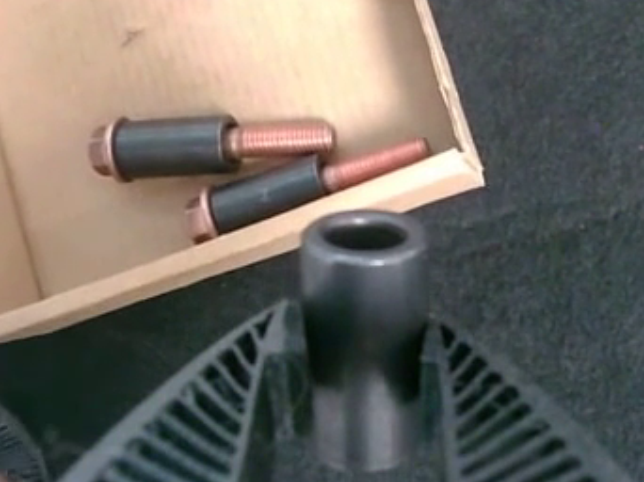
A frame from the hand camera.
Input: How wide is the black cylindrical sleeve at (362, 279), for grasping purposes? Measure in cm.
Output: 1.7 cm.
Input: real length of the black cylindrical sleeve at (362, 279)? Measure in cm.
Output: 4.0 cm.
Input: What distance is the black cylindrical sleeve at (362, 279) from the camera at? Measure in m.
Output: 0.119 m.
